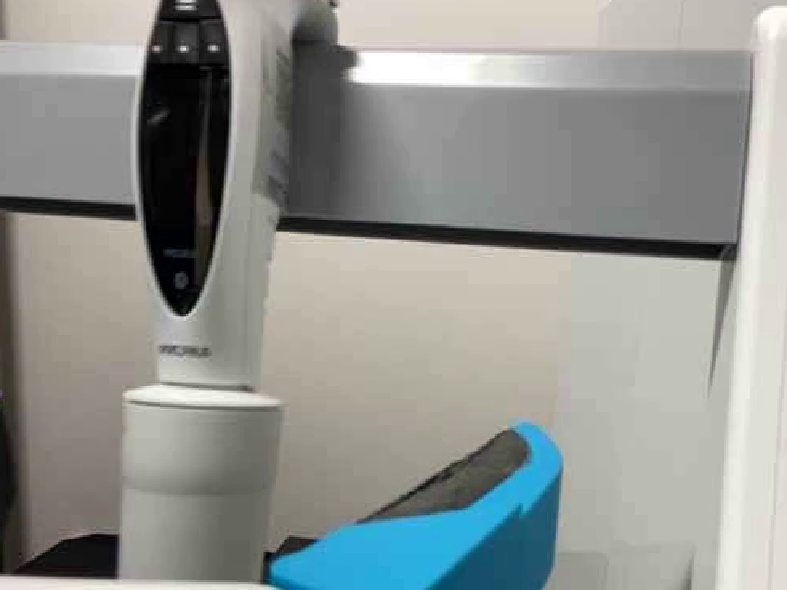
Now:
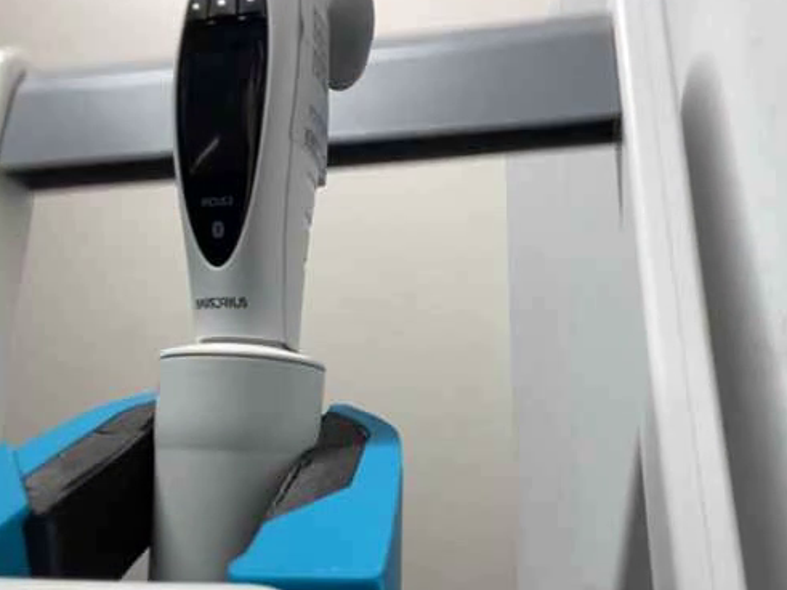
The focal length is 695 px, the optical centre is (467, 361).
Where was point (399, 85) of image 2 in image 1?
[419, 134]
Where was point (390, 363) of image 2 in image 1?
[438, 287]
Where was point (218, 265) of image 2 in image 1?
moved
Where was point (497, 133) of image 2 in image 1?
[550, 230]
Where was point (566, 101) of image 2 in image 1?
[659, 197]
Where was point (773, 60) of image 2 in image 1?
out of view
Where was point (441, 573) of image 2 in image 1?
hidden
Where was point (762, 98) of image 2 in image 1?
out of view
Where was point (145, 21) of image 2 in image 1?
out of view
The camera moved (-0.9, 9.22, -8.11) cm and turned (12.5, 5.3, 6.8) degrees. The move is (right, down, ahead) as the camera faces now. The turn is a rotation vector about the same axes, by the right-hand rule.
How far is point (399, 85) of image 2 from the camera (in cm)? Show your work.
Same point in image 1: (419, 134)
Lens distortion: small
Without the rotation = (419, 134) rotated by (-12.5, -5.3, -6.8) degrees = (340, 302)
Parallax in y = 302 − 85 = 217 px
Pixels from centre = 302 − 361 = -59 px
Depth = (focal length × move down − pixels from centre × move ahead) ÷ parallax = (695 × 9.22 − (-59) × (-8.11)) ÷ 217 = (6407.9 − 478.49) ÷ 217 = 5929.41 ÷ 217 = 27.3 cm
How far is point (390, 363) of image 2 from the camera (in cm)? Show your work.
Same point in image 1: (438, 287)
Lens distortion: small
Without the rotation = (438, 287) rotated by (-12.5, -5.3, -6.8) degrees = (373, 447)
Parallax in y = 447 − 363 = 84 px
Pixels from centre = 447 − 361 = 86 px
Depth = (focal length × move down − pixels from centre × move ahead) ÷ parallax = (695 × 9.22 − 86 × (-8.11)) ÷ 84 = (6407.9 − (-697.46)) ÷ 84 = 7105.36 ÷ 84 = 84.6 cm
